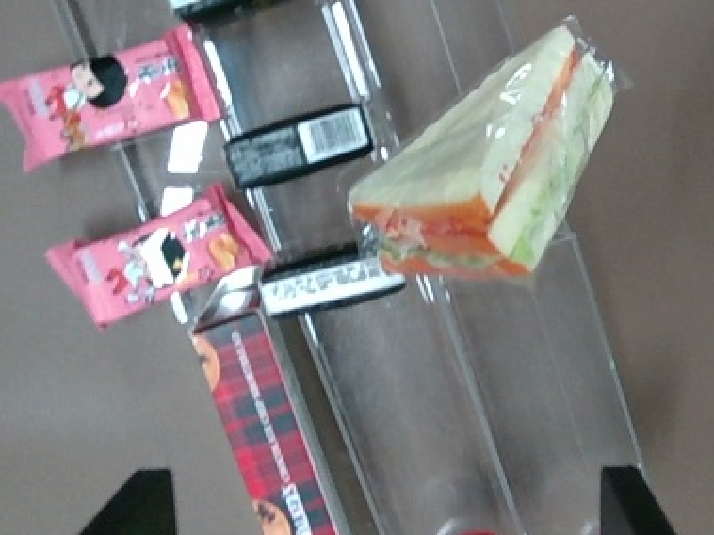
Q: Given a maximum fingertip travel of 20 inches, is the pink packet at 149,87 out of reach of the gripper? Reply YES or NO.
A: NO
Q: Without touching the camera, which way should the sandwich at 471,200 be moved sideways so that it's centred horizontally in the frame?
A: Left
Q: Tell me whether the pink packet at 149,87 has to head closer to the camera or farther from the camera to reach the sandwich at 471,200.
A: Closer
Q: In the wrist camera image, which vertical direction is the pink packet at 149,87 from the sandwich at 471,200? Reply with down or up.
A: Up
